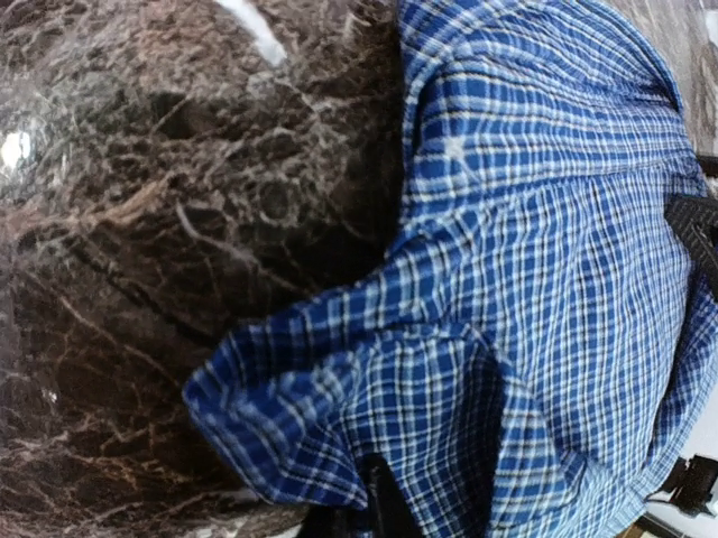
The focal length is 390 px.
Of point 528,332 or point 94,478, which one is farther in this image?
point 528,332

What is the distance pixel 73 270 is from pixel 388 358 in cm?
6.5

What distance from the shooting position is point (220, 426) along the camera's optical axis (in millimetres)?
65

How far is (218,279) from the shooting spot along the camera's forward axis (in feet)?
0.233

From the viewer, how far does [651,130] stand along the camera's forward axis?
11.9 cm

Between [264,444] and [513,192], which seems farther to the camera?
[513,192]

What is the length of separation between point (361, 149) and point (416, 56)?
23 millimetres

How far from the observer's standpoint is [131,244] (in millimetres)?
61

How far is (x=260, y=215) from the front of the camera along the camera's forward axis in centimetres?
7.2

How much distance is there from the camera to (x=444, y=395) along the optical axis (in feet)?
0.296

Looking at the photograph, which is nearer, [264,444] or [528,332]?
[264,444]

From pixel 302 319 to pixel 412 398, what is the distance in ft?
0.116

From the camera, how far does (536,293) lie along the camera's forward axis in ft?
0.337

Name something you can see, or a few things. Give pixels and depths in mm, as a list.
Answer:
- shirt [539, 280]: 102 mm

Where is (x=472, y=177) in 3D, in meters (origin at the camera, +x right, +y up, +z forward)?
(0.027, 0.020, 0.078)

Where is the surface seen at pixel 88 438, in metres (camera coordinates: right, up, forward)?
(-0.055, -0.036, 0.063)

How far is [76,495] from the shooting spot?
6.3 cm
